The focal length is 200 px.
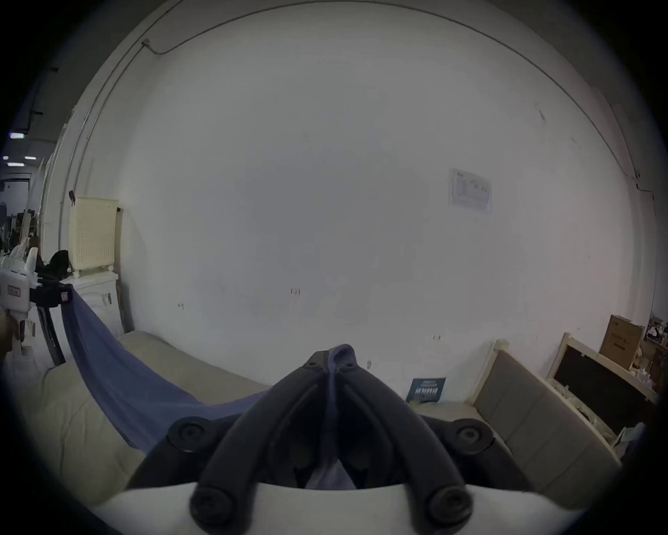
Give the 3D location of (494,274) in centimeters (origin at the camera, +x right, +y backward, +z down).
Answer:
(71.1, -68.9, 2.8)

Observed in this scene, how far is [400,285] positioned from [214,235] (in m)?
0.81

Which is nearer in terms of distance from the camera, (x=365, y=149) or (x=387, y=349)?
(x=365, y=149)

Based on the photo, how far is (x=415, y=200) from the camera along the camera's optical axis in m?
0.69

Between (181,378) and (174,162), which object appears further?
(174,162)

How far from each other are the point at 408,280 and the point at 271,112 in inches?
37.06

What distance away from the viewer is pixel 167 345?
0.83 m

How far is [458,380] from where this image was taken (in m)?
0.75

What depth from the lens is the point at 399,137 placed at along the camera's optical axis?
2.176 ft

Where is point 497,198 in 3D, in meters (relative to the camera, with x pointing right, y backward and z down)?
(0.733, -0.654, -0.311)

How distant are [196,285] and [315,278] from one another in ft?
1.93

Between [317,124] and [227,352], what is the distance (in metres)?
1.11

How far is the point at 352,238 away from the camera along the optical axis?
72.1 centimetres

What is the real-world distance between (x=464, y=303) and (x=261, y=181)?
0.99 meters

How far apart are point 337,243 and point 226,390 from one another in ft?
2.59

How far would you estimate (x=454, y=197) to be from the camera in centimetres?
67.4

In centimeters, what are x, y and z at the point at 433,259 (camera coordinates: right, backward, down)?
(38.5, -70.7, -3.4)

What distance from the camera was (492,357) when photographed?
2.181 ft

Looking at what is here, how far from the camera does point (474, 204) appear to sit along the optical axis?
0.67m

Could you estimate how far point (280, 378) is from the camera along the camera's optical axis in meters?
0.81
